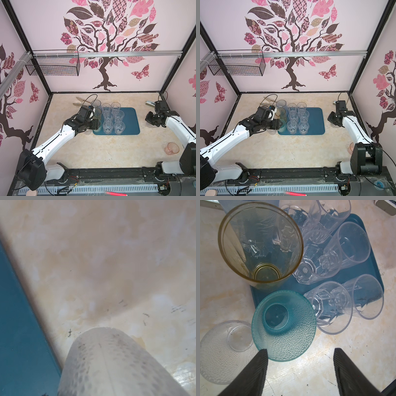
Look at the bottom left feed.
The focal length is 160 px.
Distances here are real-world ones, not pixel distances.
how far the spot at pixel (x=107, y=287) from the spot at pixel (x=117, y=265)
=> 2.5 cm.
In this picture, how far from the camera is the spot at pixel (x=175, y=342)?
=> 20.2 cm.
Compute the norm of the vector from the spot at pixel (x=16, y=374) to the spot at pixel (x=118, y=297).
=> 17.0 cm.
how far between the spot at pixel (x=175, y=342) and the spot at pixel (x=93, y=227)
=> 15.1 cm.
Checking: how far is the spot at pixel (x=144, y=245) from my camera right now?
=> 20.3 cm.
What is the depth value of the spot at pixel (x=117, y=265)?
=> 20.4 cm.
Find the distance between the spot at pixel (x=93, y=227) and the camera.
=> 20.6 cm.
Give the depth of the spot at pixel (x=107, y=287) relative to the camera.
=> 20.5 cm.
